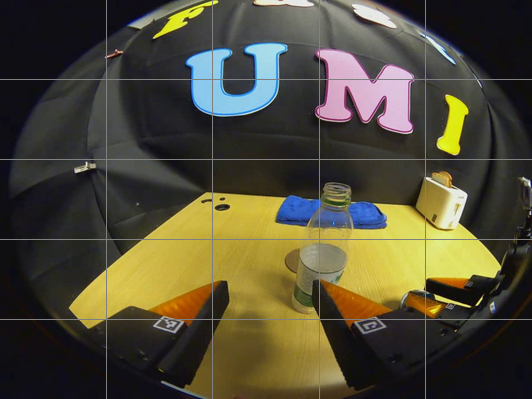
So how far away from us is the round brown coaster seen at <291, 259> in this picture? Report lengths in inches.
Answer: ~13.2 inches
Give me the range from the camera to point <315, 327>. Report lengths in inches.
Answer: ~7.1 inches
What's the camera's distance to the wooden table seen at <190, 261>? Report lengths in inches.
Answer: ~12.9 inches
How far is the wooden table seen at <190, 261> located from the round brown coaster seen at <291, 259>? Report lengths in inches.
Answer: ~8.2 inches
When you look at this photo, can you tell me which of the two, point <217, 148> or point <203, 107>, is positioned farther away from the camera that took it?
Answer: point <217, 148>
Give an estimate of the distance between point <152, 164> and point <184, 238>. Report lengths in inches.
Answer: ~14.7 inches
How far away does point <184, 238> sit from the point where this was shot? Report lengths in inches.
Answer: ~16.1 inches
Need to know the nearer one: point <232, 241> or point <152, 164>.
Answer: point <232, 241>
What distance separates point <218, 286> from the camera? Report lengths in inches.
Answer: ~5.2 inches
